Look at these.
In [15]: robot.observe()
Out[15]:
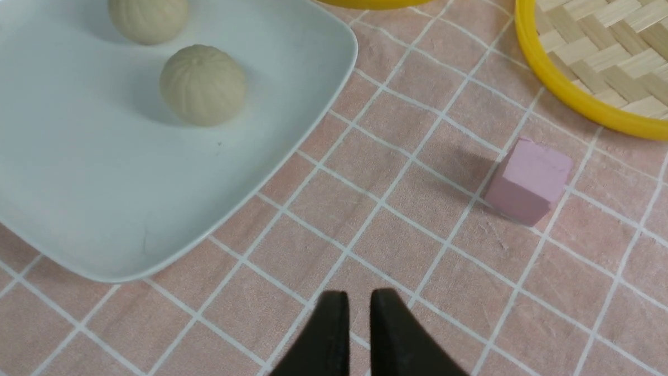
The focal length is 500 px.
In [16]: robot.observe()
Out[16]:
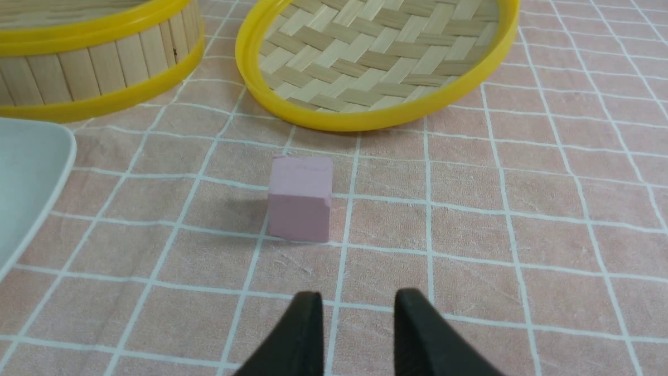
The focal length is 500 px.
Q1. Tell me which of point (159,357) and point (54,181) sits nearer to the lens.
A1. point (159,357)

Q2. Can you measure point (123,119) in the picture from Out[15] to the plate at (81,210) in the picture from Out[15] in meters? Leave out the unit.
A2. 0.068

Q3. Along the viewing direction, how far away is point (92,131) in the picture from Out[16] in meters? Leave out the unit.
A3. 0.359

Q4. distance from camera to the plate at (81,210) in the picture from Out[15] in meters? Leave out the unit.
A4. 0.308

